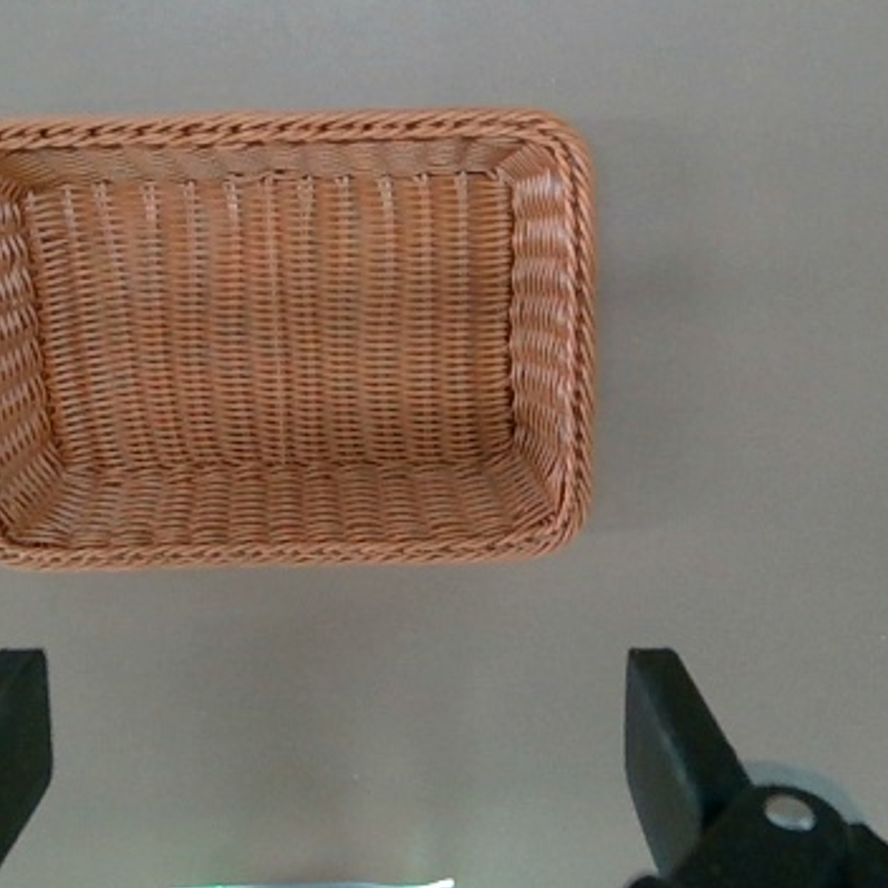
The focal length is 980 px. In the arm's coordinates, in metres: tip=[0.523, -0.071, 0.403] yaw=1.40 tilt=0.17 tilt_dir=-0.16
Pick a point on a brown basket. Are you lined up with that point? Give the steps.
Brown basket: pixel (256, 124)
Going straight down, the gripper lands at: (380, 229)
Gap right in the picture ≈ -0.060 m
Gap up in the picture ≈ 0.064 m
Picture right, in the arm's axes = (cos(yaw), sin(yaw)) = (cos(1.40), sin(1.40)) = (0.170, 0.985)
Picture up, in the arm's axes = (-sin(yaw), cos(yaw)) = (-0.985, 0.170)
Move = gap right × picture right + gap up × picture up = -0.060 × (0.170, 0.985) + 0.064 × (-0.985, 0.170) = (-0.073, -0.048) m
New position = tip + move = (0.523, -0.071) + (-0.073, -0.048) = (0.450, -0.119) m
Length of the move = √((-0.073)² + (-0.048)²) = 0.087 m
Lined up (within 0.02 m)? 0.087 ≥ 0.02, so no
